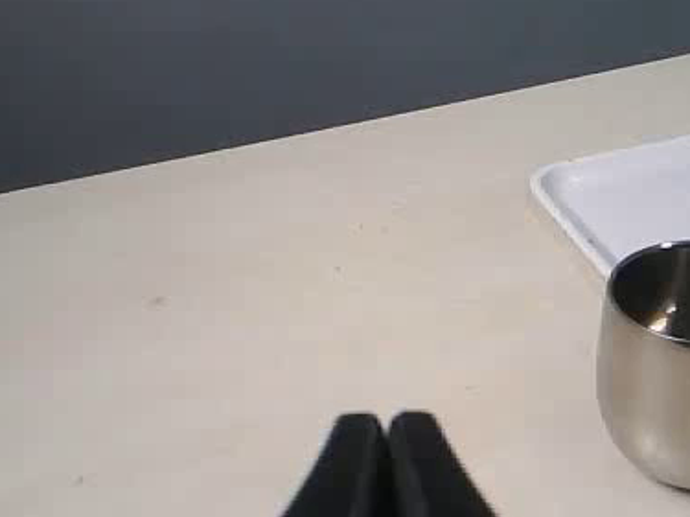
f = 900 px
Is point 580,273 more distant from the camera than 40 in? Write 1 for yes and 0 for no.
0
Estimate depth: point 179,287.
55.0 cm.
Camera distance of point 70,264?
59.1 cm.
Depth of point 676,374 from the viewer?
32.8 cm.
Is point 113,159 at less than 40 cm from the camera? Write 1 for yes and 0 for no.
0
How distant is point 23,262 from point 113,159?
36.3 cm.
